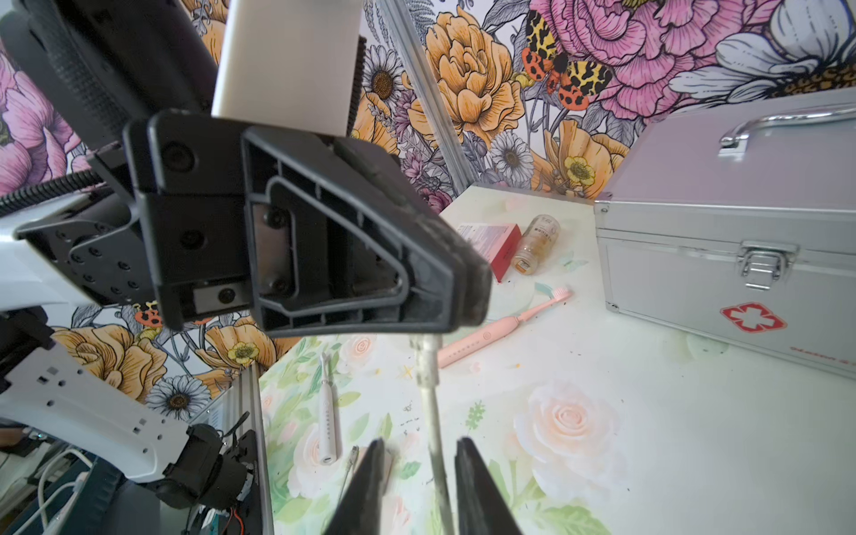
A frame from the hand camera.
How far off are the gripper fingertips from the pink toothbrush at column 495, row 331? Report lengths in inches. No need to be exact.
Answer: approximately 15 in
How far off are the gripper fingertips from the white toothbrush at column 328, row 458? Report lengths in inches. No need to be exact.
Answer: approximately 17 in
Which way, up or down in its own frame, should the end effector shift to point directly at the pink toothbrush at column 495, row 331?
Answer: down
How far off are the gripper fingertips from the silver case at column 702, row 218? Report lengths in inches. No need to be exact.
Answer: approximately 12 in
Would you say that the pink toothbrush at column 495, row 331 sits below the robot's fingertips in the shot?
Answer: no
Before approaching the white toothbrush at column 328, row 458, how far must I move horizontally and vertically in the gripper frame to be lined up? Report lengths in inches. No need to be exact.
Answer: left 5 in, down 13 in
